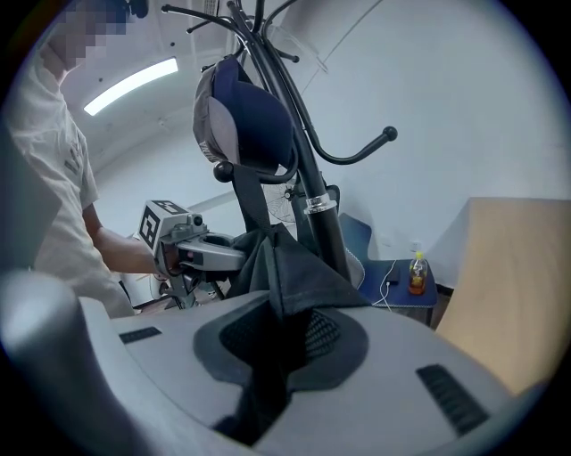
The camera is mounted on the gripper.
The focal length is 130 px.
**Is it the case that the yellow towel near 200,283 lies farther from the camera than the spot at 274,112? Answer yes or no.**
Not in view.

